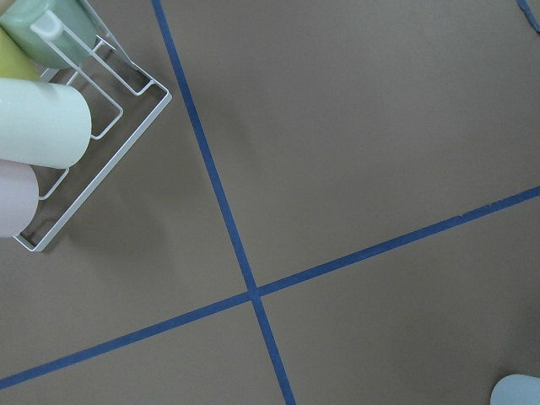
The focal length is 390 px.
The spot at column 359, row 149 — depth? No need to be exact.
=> 45 centimetres
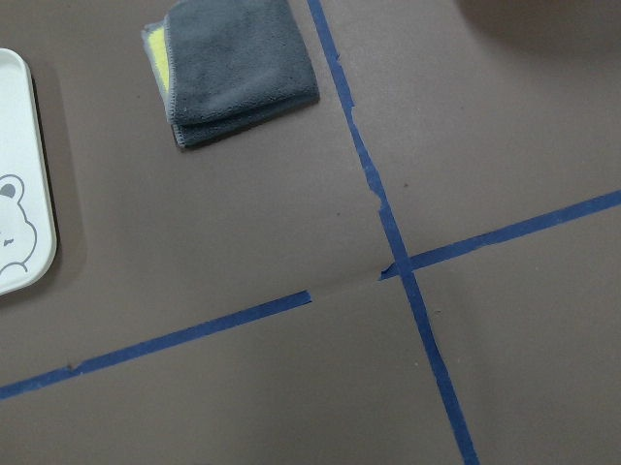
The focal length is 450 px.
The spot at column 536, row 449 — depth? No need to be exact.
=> 29 centimetres
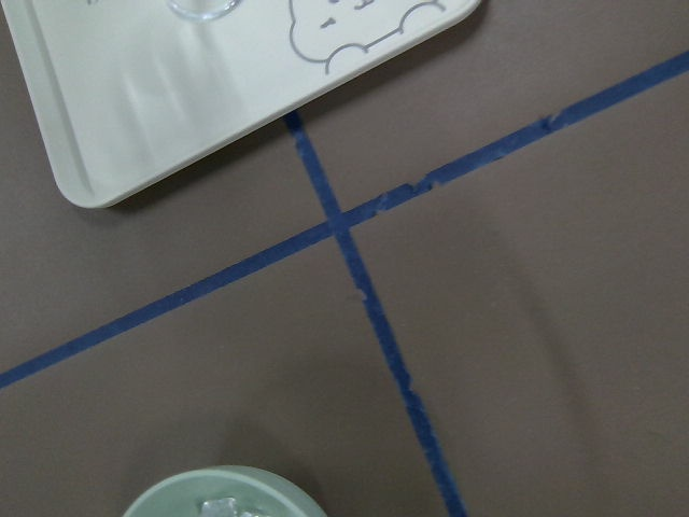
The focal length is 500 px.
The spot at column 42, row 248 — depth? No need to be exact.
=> 35 centimetres
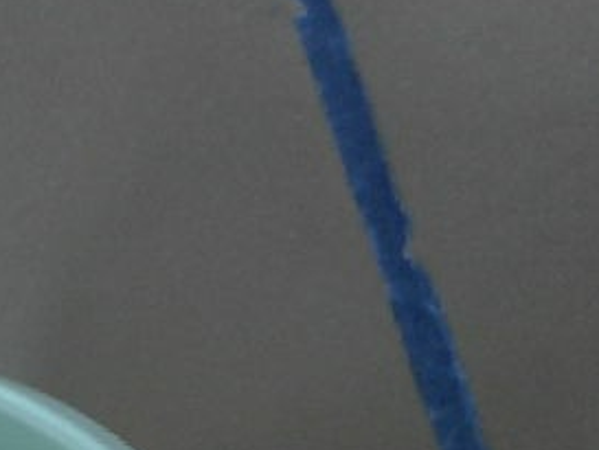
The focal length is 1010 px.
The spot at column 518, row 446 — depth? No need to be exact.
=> 21 centimetres
